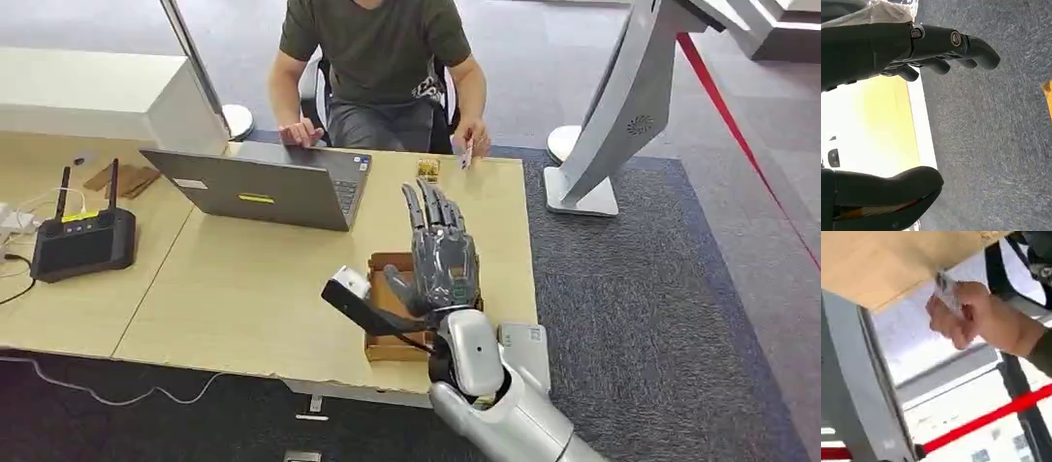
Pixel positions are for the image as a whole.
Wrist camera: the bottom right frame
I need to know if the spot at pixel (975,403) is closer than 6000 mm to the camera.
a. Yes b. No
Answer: a
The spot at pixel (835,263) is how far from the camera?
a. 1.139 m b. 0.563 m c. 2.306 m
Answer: b
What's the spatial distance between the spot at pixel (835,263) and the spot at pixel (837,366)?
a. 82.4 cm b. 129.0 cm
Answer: a
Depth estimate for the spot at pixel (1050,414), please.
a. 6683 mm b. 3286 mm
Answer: b
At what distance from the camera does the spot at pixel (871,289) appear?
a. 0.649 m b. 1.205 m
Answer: a
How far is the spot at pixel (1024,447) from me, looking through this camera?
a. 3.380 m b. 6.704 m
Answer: a
